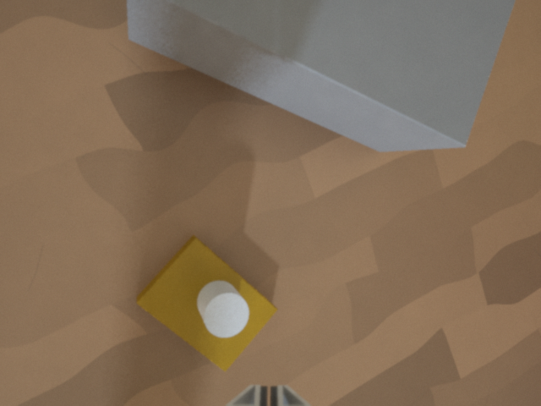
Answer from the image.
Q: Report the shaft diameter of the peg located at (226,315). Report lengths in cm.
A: 2.5 cm
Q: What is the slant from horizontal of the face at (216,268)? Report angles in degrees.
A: 0 deg
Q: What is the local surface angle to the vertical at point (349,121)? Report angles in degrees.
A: 0 deg
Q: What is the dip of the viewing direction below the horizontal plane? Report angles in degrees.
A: 71 deg
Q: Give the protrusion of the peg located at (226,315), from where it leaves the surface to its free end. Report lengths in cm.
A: 2.6 cm
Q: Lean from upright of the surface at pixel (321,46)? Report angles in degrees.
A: 90 deg
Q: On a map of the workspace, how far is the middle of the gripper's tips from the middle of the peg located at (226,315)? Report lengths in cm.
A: 0.8 cm
